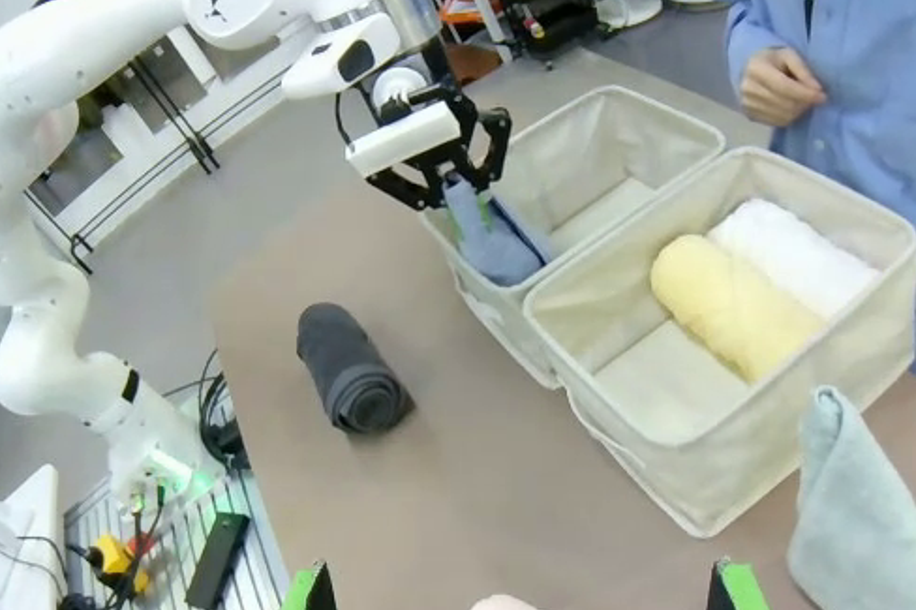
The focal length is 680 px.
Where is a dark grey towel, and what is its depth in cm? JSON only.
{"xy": [366, 400], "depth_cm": 69.5}
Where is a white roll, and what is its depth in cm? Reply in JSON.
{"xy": [766, 235], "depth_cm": 59.4}
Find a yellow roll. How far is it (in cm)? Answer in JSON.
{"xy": [751, 323], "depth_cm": 55.2}
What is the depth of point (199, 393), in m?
1.151
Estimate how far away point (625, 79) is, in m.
2.639
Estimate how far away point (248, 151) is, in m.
3.704
